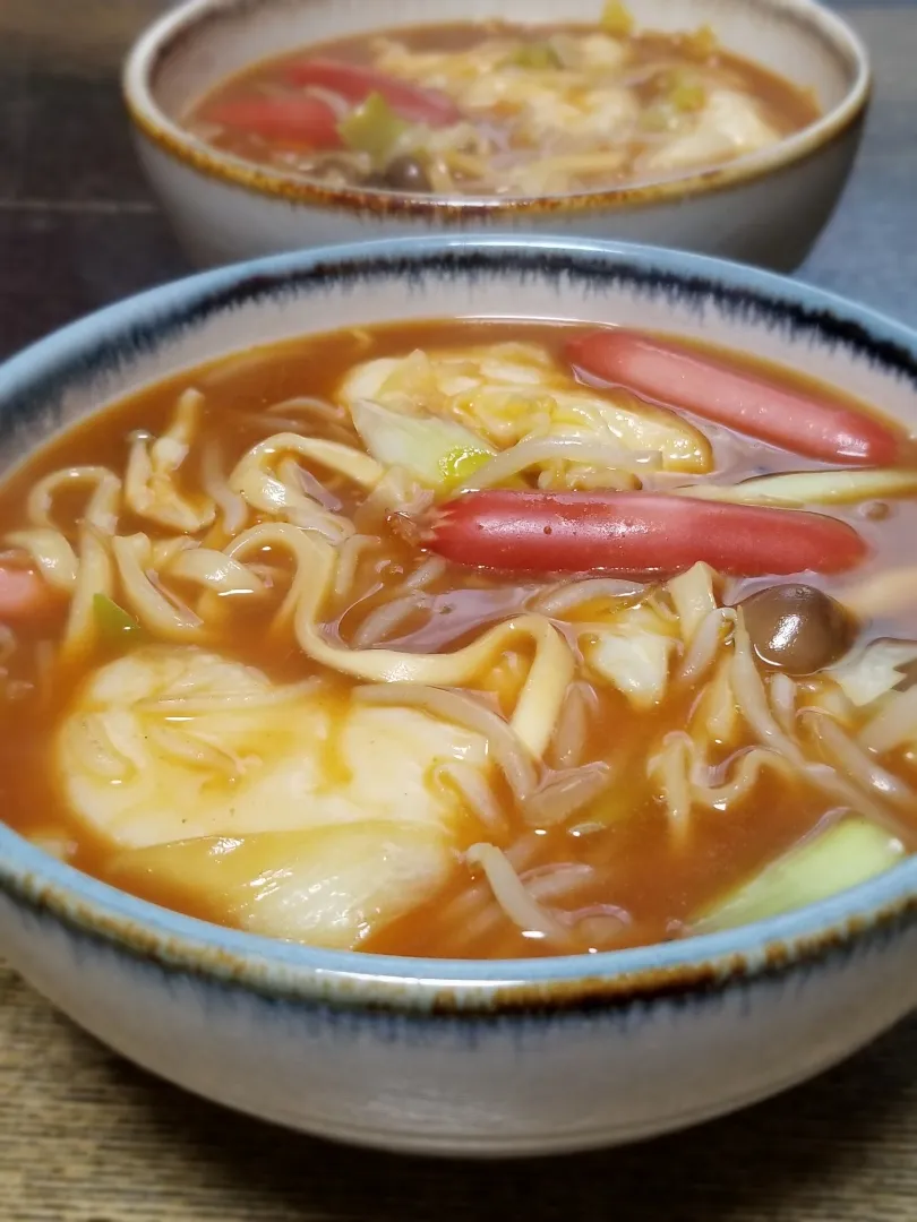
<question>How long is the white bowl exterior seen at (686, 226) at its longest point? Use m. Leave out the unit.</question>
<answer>0.146</answer>
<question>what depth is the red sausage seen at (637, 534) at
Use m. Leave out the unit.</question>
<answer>0.369</answer>
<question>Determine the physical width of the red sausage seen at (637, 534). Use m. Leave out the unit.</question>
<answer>0.015</answer>
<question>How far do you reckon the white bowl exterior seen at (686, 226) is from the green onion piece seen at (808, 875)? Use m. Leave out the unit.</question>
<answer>0.183</answer>
